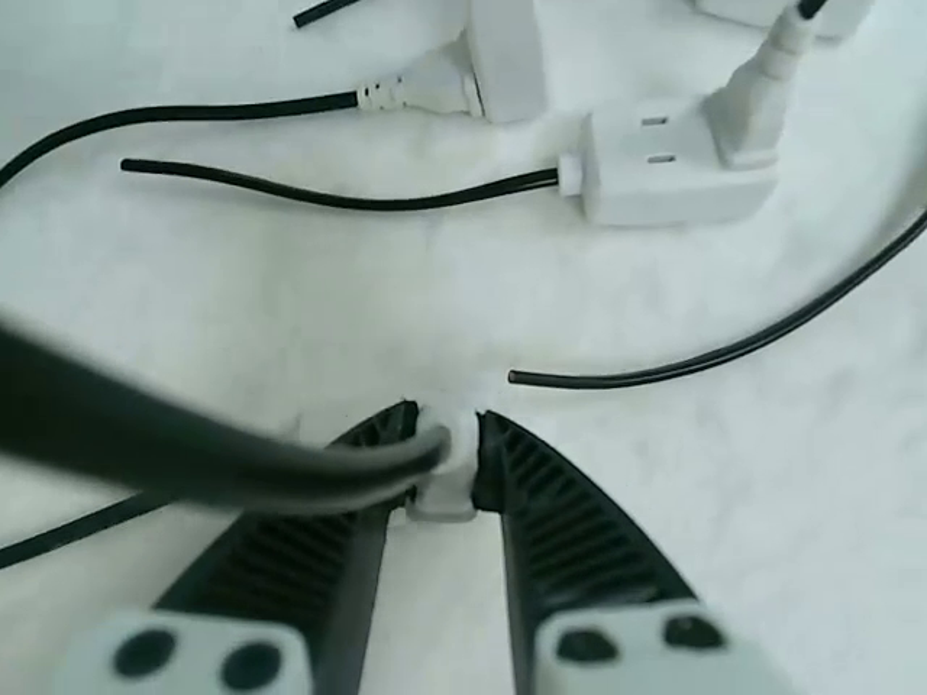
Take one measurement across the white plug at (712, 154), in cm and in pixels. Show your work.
Physical span: about 3.6 cm
Endpoints: (683, 99), (745, 215)
Span in the image = sqrt((745 - 683)^2 + (215 - 99)^2) = 132 px
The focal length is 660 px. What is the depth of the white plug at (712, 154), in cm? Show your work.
Depth = focal length * physical span / span in the image = 660 * 3.6 / 132 = 18.0 cm
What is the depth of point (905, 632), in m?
0.148
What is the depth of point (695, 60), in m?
0.208
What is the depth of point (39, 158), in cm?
22.1
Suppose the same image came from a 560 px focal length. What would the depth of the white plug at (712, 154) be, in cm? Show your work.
Depth = focal length * physical span / span in the image = 560 * 3.6 / 132 = 15.3 cm
